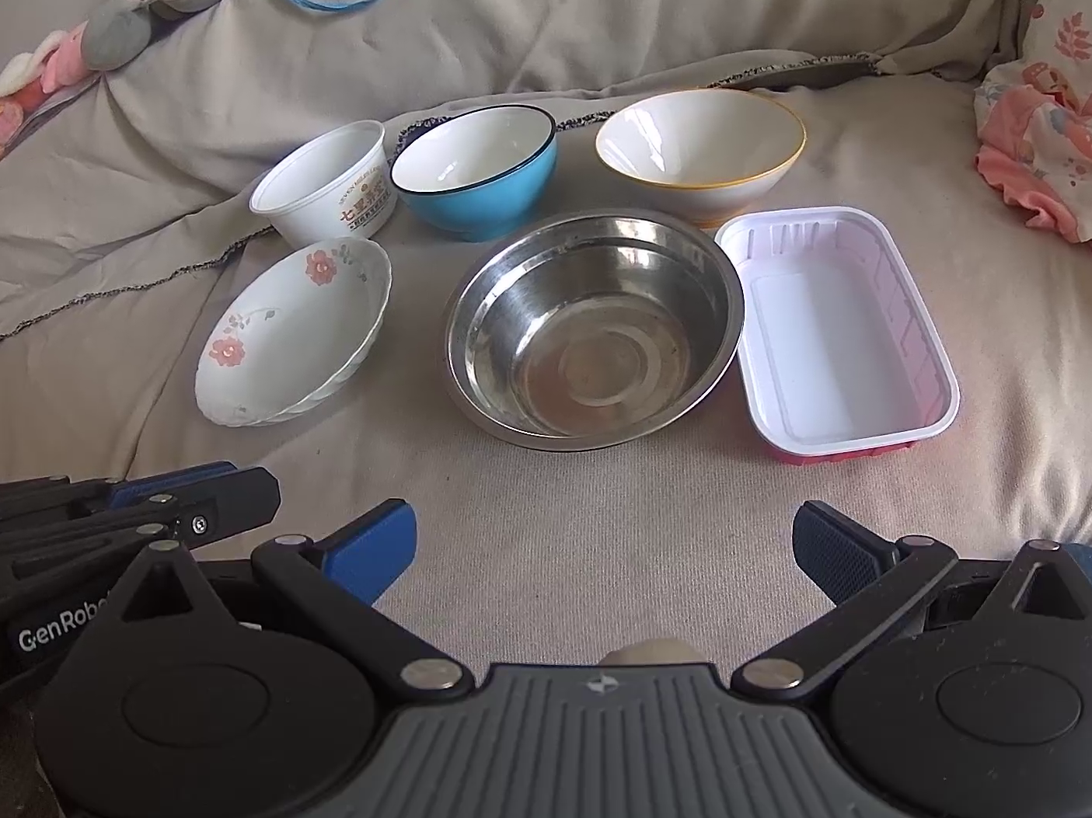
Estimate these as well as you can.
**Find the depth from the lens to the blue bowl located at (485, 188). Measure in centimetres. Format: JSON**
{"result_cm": 40.1}

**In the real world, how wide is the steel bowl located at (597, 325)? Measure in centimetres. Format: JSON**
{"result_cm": 16.9}

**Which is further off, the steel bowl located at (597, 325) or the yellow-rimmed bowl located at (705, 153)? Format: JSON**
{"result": "yellow-rimmed bowl"}

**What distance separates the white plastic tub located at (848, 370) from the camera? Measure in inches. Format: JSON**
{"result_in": 13.0}

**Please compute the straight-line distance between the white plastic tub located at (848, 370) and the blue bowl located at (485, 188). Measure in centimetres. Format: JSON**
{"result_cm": 27.7}

